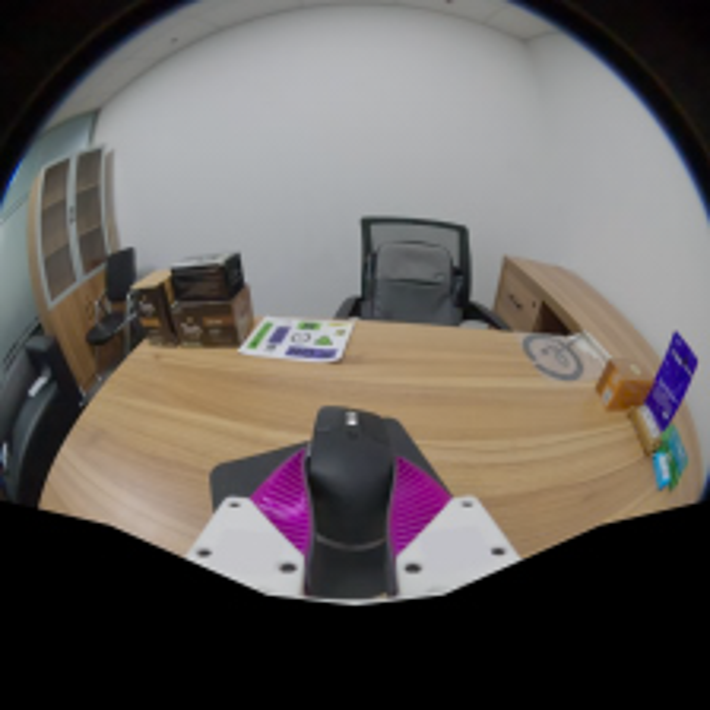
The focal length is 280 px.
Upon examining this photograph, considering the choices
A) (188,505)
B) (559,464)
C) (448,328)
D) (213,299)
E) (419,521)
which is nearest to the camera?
(419,521)

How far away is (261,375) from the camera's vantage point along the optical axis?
44.3cm

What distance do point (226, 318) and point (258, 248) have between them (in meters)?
1.331

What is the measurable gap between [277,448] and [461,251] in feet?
3.137

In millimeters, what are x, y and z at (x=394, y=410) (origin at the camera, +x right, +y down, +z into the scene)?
(56, 80, 387)

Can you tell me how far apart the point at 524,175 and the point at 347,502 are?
182.4 centimetres

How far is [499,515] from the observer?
244 mm

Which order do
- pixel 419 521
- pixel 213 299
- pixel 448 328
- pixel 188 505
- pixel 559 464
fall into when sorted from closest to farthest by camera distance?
pixel 419 521
pixel 188 505
pixel 559 464
pixel 213 299
pixel 448 328

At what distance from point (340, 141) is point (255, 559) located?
5.491 feet

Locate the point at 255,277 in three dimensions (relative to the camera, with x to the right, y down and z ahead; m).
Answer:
(-0.664, -0.508, 1.708)

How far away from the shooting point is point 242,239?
156.2 centimetres

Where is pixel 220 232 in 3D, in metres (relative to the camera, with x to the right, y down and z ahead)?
(-0.887, -0.794, 1.540)

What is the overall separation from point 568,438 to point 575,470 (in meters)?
0.062

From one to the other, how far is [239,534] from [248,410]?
0.326 metres

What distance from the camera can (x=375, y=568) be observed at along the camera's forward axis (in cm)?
20.5

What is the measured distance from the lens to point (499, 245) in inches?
56.24

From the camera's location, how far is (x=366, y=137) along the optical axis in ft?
3.833

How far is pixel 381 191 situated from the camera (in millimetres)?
1353

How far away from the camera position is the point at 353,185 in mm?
1344

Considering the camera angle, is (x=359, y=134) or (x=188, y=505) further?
(x=359, y=134)

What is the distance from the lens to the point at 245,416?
36.8 centimetres

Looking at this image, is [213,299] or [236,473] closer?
[236,473]

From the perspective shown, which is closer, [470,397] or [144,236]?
[470,397]
